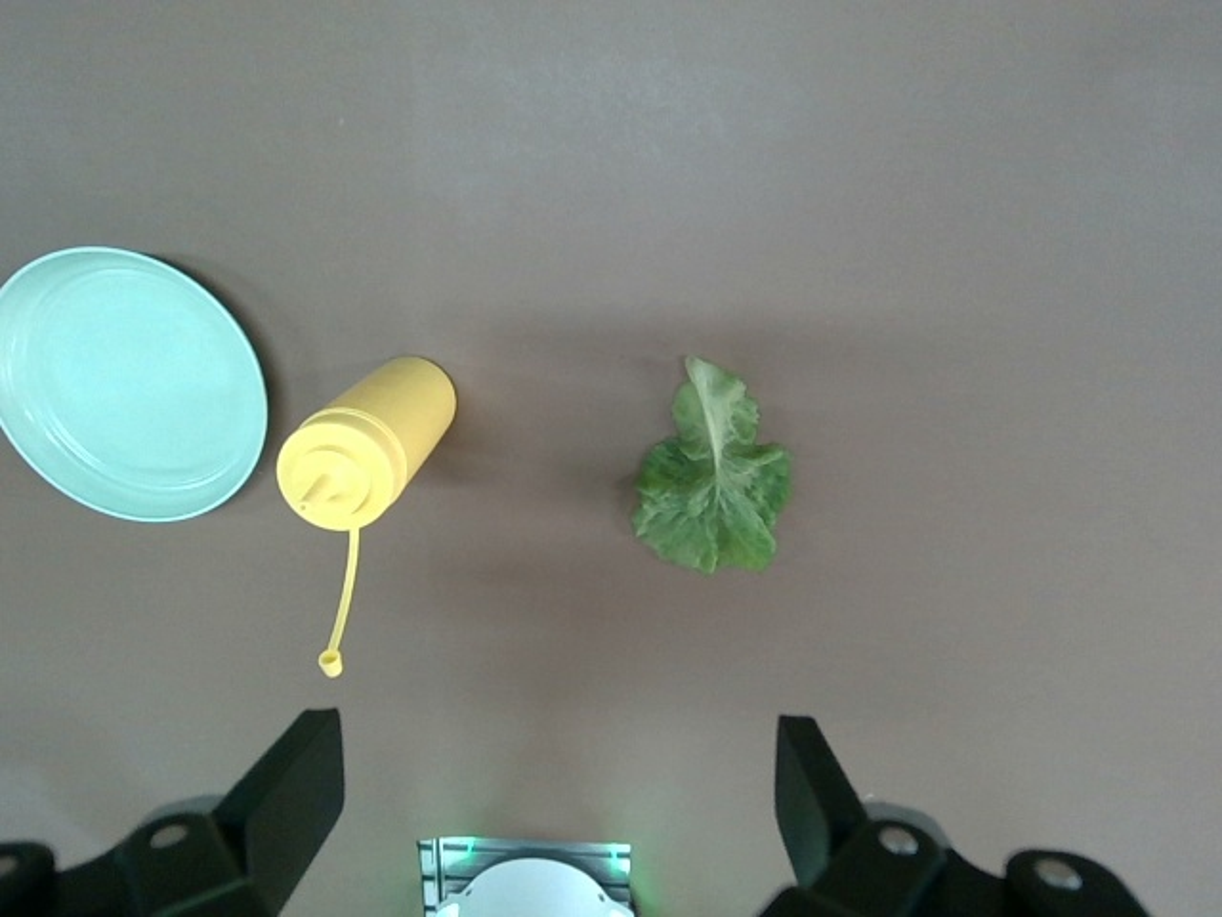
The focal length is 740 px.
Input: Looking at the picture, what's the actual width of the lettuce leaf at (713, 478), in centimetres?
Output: It measures about 11.0 centimetres.
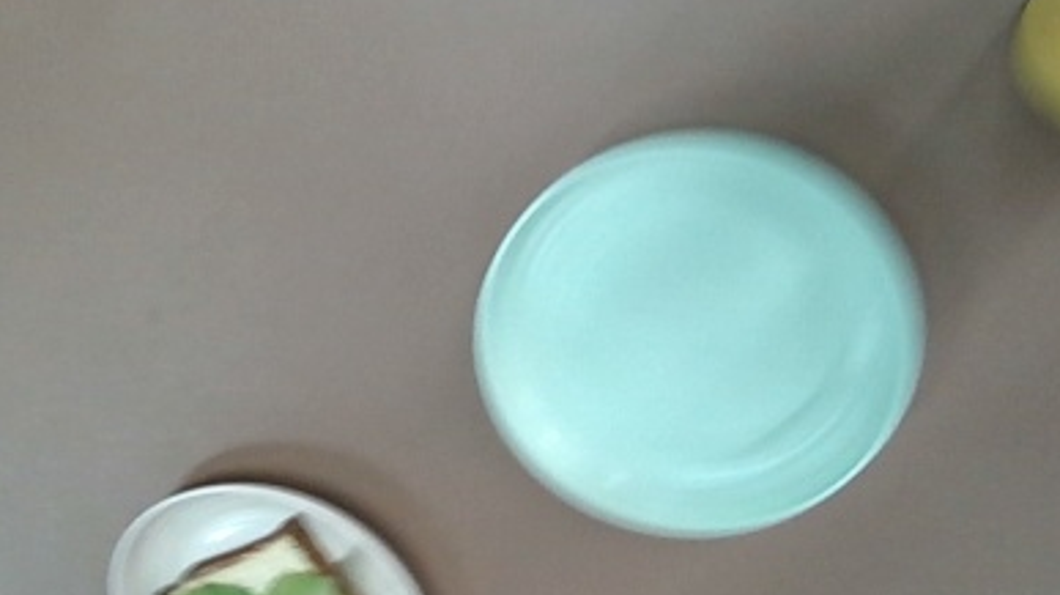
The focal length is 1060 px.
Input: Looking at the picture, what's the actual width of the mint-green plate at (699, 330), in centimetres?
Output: It measures about 20.5 centimetres.
